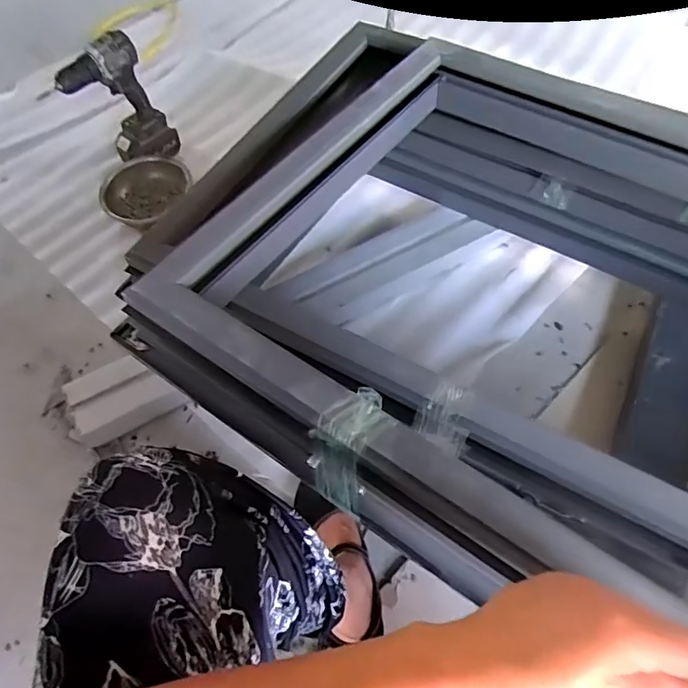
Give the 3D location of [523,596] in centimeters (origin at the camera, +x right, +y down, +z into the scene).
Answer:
(9.7, 13.7, 29.5)

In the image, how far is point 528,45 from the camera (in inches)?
49.28

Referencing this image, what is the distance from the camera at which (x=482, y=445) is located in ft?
1.623

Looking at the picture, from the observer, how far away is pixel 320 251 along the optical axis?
104.6cm

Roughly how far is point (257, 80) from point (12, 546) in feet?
3.528

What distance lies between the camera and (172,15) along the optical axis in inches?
53.68

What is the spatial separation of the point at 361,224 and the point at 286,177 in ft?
1.700

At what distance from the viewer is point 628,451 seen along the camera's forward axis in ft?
2.495

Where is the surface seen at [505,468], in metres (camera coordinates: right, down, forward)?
(0.149, 0.114, 0.500)

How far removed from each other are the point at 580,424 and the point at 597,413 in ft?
0.130

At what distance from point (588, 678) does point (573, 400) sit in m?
0.679

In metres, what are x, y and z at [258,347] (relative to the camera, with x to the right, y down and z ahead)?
(-0.070, 0.002, 0.442)

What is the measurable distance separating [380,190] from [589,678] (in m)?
0.942

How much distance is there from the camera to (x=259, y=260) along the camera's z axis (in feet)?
1.879

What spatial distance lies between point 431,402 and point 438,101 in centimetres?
45.7

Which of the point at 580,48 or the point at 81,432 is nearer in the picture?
the point at 81,432

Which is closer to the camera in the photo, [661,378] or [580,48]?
[661,378]

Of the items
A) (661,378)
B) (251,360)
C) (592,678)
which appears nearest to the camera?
(592,678)

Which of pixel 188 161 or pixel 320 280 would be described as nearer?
pixel 320 280

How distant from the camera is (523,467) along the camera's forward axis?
1.628ft

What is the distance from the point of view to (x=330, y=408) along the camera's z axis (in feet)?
1.329

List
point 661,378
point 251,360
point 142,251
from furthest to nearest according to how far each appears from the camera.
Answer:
point 661,378 → point 142,251 → point 251,360

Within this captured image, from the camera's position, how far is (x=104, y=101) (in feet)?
3.799
